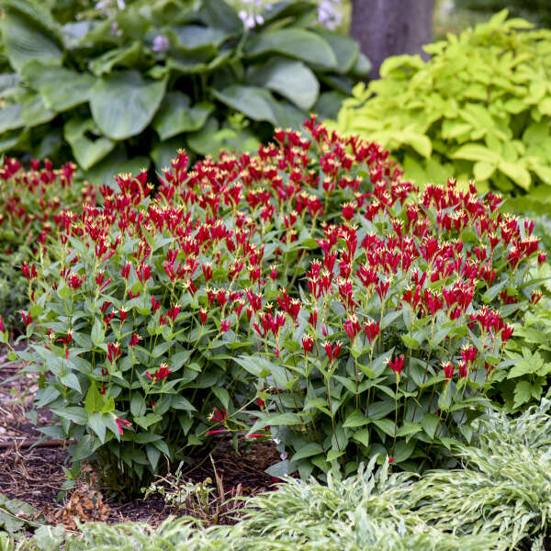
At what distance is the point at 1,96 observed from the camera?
1349 cm

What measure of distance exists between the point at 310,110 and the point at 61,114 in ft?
7.59

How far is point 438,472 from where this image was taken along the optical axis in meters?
4.89

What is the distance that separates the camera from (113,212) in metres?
6.50

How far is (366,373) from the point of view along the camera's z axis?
182 inches

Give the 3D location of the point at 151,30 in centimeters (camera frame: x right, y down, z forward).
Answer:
(-115, -226, 1335)

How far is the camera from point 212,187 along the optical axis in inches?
259

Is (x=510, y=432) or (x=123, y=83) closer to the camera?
(x=510, y=432)

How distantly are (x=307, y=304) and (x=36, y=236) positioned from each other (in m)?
3.79

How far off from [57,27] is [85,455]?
9.15m

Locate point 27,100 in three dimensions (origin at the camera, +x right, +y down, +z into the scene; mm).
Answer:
(-2231, -1571, 12977)

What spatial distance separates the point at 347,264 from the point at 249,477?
119 centimetres

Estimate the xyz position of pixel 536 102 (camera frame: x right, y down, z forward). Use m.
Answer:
(1.86, -1.23, 10.30)

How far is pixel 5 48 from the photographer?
13.8 m

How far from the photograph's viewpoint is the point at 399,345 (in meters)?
5.16

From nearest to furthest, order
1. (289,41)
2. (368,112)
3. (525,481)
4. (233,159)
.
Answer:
1. (525,481)
2. (233,159)
3. (368,112)
4. (289,41)

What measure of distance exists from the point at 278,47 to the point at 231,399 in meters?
8.04

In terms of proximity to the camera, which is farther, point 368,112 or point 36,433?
point 368,112

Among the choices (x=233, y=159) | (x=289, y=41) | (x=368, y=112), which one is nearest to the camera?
(x=233, y=159)

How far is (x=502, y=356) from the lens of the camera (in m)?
5.23

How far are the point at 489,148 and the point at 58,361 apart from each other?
6.04 metres

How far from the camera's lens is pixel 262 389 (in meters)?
5.14

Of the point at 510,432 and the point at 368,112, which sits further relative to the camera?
the point at 368,112
